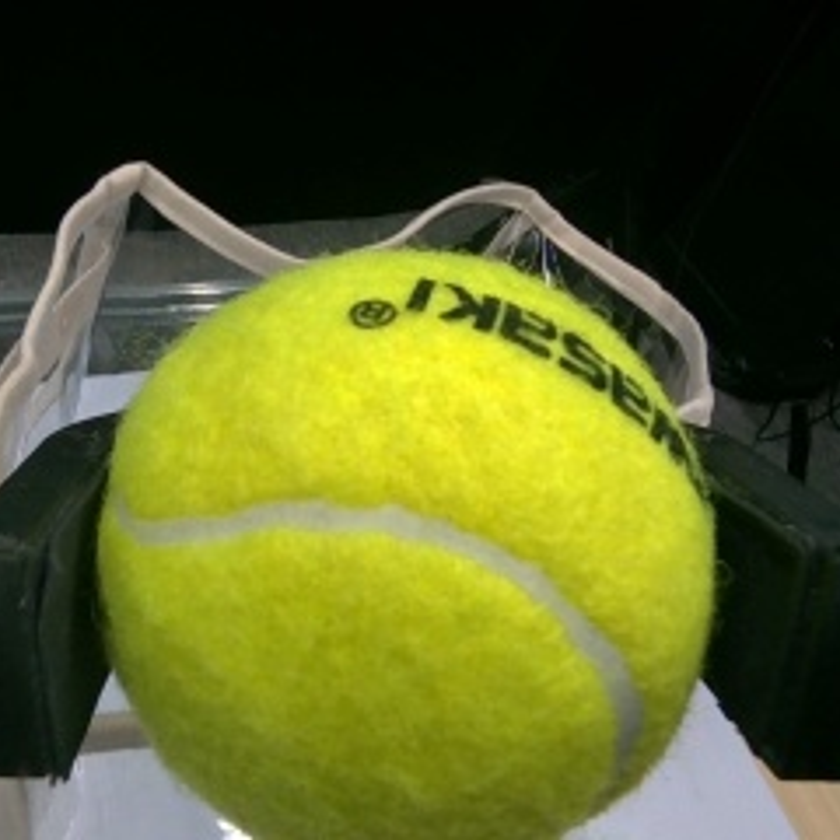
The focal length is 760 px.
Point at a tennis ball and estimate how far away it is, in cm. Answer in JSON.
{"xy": [407, 561], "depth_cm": 6.0}
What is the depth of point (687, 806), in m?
0.359
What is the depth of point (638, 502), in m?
0.065
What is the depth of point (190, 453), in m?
0.069
